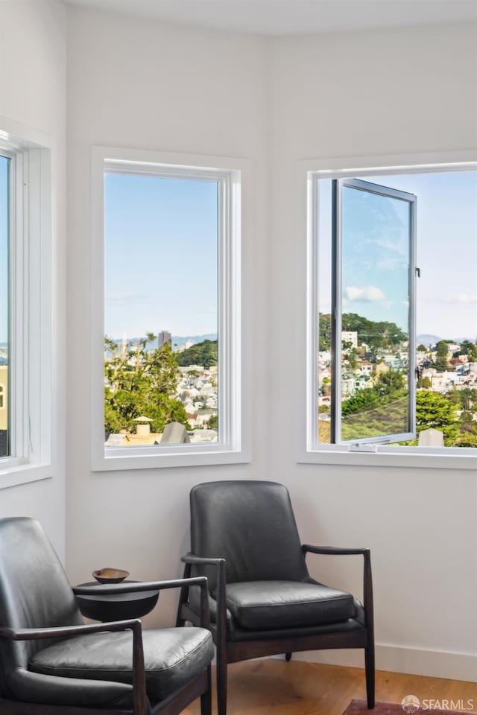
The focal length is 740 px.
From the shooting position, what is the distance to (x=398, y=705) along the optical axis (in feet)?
10.1

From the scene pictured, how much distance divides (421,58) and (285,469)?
2072 mm

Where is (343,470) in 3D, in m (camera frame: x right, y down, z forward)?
(0.51, 0.54, 3.58)

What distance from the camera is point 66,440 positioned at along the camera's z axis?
3.37 m

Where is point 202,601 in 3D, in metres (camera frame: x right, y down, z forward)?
(-0.13, 0.90, 2.73)

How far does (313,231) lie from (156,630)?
2.08 metres

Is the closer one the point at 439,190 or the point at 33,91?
the point at 33,91

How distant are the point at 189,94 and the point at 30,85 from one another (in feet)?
2.64

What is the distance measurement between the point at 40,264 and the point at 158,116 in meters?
0.93

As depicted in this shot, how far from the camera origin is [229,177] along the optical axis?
3.72 metres

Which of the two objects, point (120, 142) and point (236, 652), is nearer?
point (236, 652)

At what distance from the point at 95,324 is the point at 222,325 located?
67 cm

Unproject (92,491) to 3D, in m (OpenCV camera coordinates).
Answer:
(-0.67, 0.62, 3.41)

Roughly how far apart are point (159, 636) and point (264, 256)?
6.35ft

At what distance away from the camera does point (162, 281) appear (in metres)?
3.69

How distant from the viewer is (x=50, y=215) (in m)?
3.24

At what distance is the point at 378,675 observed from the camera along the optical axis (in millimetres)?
3410

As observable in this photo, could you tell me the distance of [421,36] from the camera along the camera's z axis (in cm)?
350

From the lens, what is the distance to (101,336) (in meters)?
3.44

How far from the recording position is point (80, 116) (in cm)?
341
